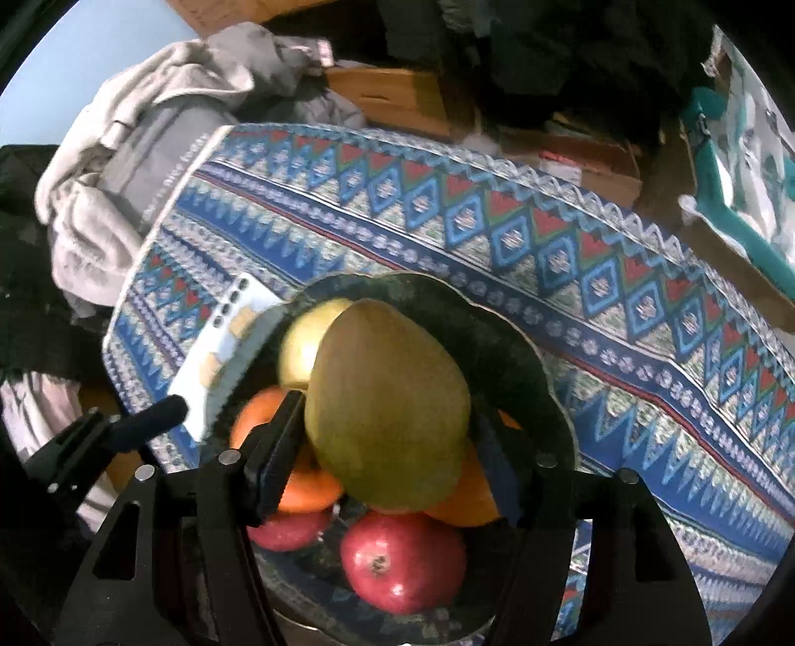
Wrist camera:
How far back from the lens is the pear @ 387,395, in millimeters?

89 mm

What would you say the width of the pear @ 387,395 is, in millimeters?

55 mm

